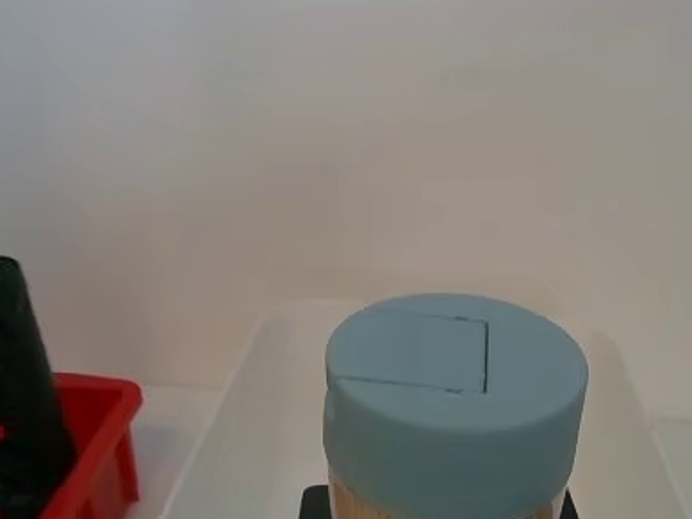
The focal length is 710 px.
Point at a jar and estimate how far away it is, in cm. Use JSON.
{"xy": [453, 393], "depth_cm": 10.9}
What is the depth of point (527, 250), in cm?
44.9
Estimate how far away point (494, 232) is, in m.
0.444
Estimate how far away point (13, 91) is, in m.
0.416
